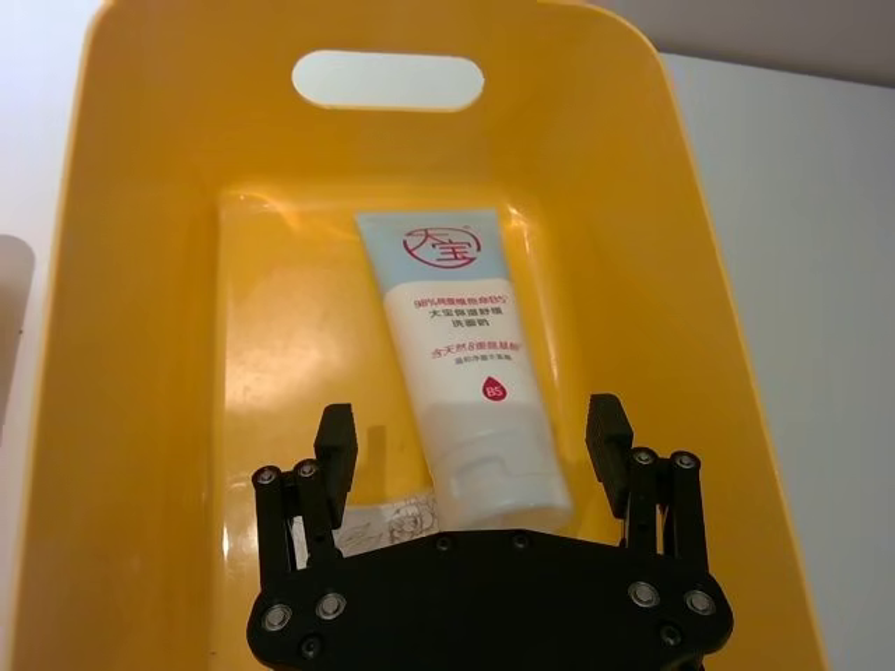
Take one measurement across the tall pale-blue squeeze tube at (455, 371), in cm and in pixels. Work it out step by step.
True size ≈ 5.8 cm
Edge pixels: (408, 384), (527, 353)
Size in pixels = sqrt((527 - 408)^2 + (384 - 353)^2) = 123 px
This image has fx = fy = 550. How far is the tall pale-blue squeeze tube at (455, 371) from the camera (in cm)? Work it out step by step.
Depth = focal length * true size / size in pixels = 550 * 5.8 / 123 = 25.9 cm
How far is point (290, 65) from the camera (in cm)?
21.7
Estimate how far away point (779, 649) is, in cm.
16.5
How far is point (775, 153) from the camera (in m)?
0.352
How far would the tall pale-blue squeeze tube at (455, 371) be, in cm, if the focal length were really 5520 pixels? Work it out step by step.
Depth = focal length * true size / size in pixels = 5520 * 5.8 / 123 = 260.3 cm
